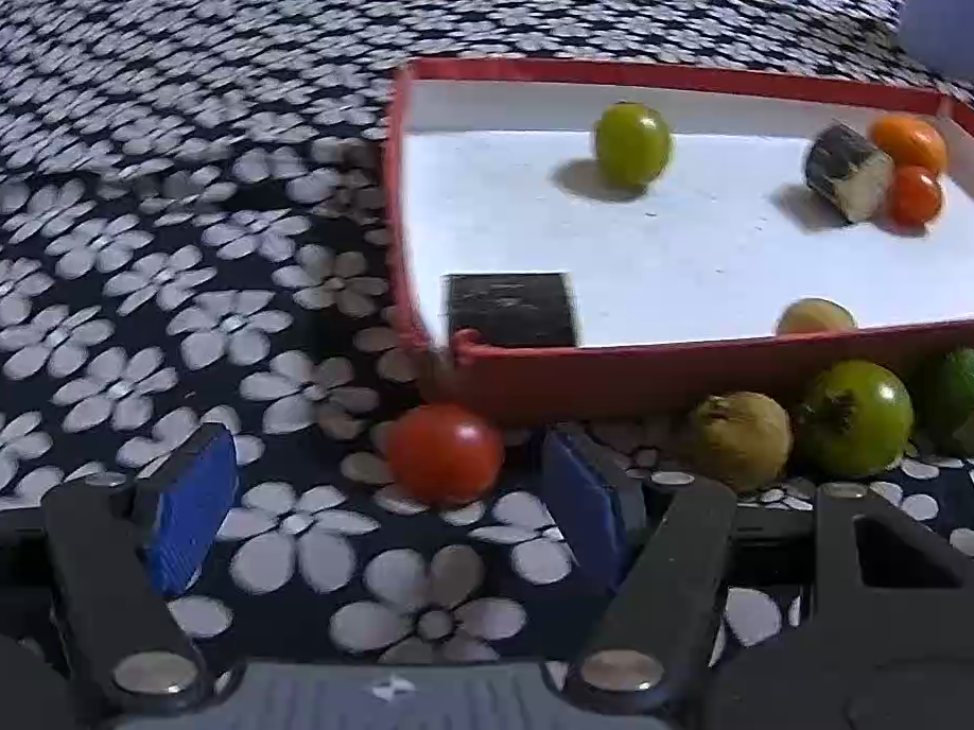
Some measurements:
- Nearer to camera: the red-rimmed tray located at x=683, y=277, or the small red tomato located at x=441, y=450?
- the small red tomato
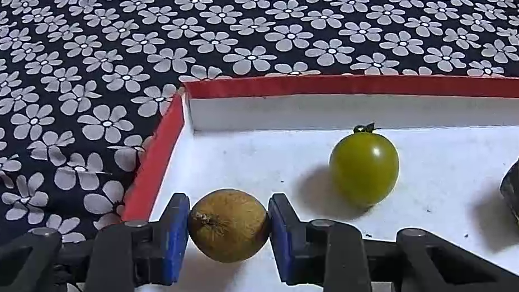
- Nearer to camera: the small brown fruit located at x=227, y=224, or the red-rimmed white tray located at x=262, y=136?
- the small brown fruit
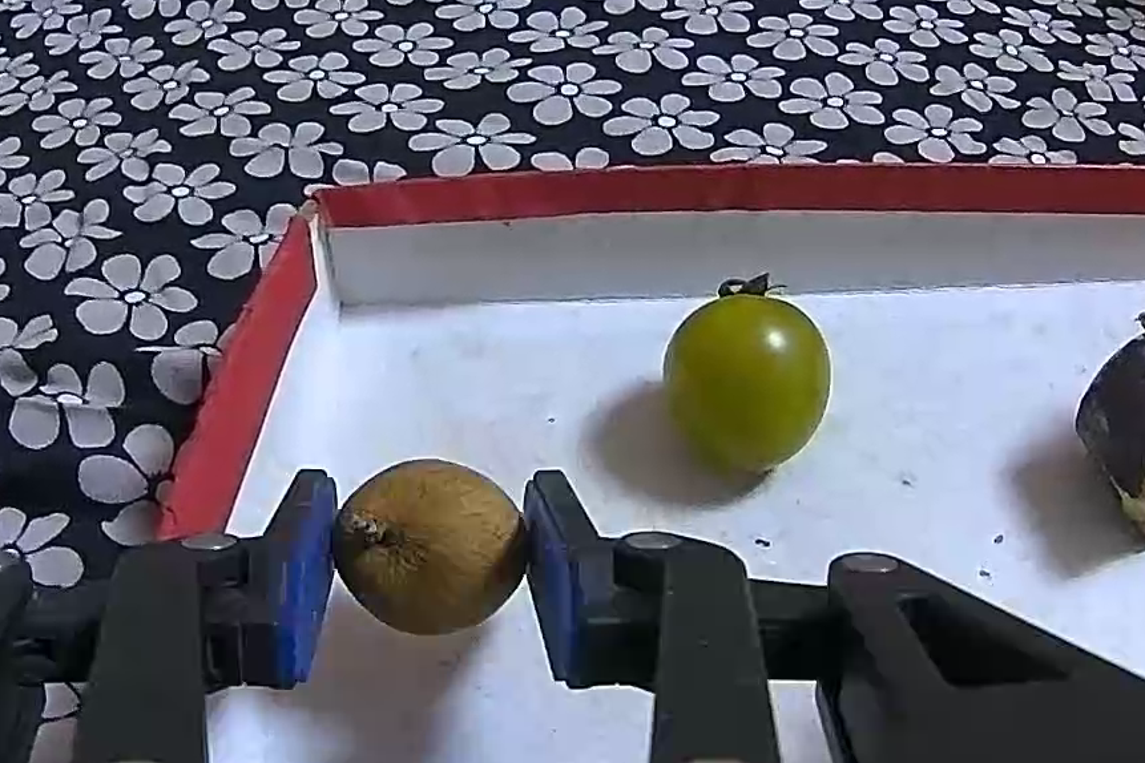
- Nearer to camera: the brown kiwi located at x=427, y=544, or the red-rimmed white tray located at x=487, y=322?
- the brown kiwi
